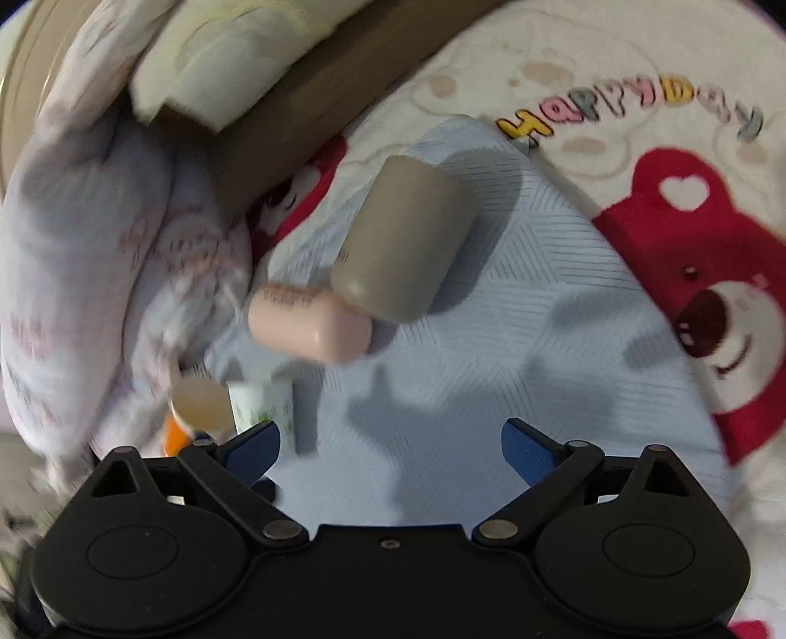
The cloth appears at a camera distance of 9.7 in.
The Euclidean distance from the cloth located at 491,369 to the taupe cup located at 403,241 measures 4.2 in.
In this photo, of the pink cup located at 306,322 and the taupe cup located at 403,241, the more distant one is the pink cup.
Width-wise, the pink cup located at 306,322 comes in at 2.4 in.
